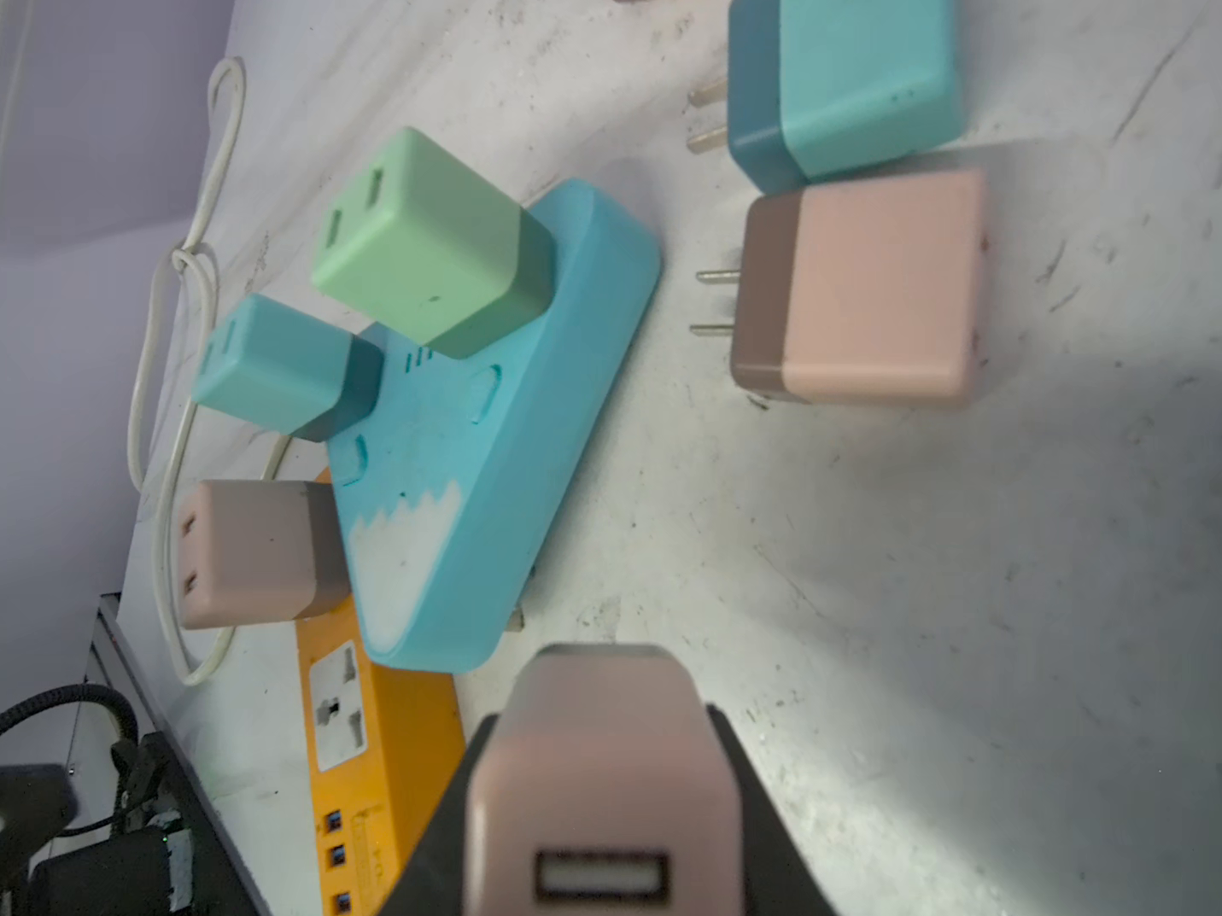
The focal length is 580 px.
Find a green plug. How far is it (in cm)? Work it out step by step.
Location: (434, 255)
Edge pixels: (387, 327), (492, 185)
Apparent span = sqrt((492 - 387)^2 + (327 - 185)^2) = 177 px
Actual span ≈ 4.3 cm
Distance = focal length * actual span / apparent span = 580 * 4.3 / 177 = 14.1 cm
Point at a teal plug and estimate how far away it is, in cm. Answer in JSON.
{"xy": [286, 370], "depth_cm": 17.7}
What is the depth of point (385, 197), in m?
0.122
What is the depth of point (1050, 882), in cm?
10.3
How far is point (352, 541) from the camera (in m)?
0.181
